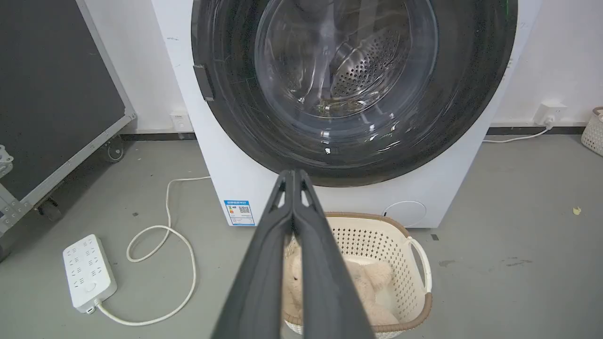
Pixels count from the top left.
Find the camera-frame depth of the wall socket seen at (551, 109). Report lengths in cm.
91.7 cm.

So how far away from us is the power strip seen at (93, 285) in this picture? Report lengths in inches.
22.4 in.

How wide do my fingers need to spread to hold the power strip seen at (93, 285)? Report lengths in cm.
11.2 cm.

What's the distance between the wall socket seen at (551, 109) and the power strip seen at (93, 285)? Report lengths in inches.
68.3 in.

